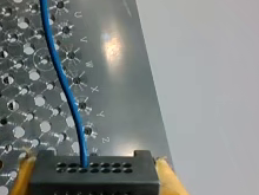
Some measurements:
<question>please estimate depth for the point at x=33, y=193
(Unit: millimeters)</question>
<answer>105 mm.</answer>
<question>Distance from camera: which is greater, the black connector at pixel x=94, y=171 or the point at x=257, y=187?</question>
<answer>The point at x=257, y=187.</answer>
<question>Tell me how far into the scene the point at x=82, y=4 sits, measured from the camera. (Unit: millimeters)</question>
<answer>282 mm.</answer>
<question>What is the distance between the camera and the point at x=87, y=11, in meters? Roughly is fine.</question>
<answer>0.28 m.</answer>
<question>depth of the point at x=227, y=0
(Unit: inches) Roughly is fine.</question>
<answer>13 in.</answer>
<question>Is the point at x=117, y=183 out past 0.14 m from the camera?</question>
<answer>No.</answer>
